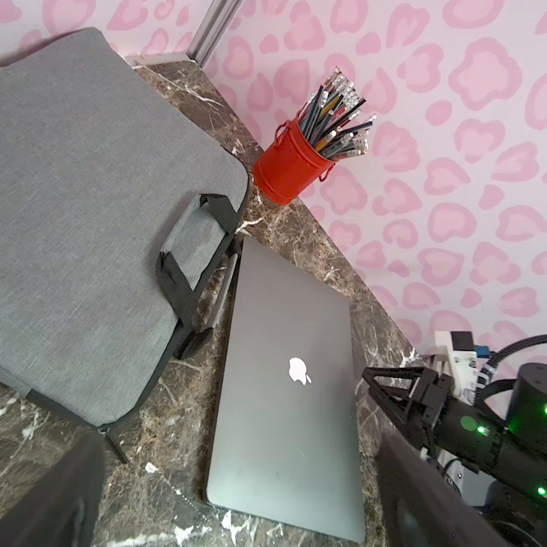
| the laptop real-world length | 29.7 cm |
